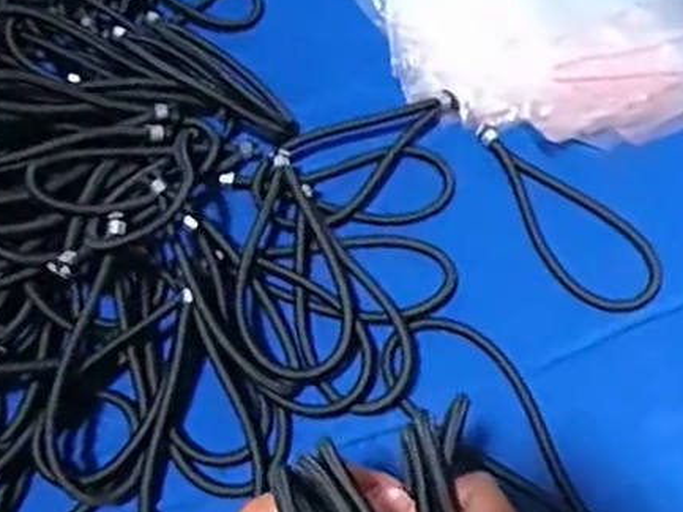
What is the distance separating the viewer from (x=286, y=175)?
0.603m

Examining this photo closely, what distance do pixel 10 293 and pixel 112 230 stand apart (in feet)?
0.236

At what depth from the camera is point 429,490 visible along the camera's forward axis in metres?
0.358

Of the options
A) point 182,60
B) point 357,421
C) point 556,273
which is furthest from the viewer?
point 182,60

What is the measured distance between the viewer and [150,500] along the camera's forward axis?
506 millimetres

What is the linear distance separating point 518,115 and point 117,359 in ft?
1.097

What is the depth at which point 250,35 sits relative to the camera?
0.727 meters

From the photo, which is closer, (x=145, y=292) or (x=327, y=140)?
(x=145, y=292)

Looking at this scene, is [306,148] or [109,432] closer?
[109,432]

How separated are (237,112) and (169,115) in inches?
2.41

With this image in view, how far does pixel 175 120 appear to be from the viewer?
0.635 m

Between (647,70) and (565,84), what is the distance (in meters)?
0.064

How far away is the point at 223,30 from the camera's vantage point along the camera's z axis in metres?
0.728

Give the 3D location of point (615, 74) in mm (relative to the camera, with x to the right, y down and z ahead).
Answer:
(197, -130, 643)

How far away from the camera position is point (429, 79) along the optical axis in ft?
2.231

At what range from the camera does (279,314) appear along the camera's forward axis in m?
0.576

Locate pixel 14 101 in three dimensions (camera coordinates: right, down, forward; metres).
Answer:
(-0.214, -0.102, 0.577)

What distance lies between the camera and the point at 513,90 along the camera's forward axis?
0.647 metres

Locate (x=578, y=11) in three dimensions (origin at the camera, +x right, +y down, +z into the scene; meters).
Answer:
(0.175, -0.181, 0.664)

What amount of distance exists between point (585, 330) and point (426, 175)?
0.158 m

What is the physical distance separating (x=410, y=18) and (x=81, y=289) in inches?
13.31

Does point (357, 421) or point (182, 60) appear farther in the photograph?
point (182, 60)

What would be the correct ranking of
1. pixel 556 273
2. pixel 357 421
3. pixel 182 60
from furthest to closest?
pixel 182 60
pixel 556 273
pixel 357 421
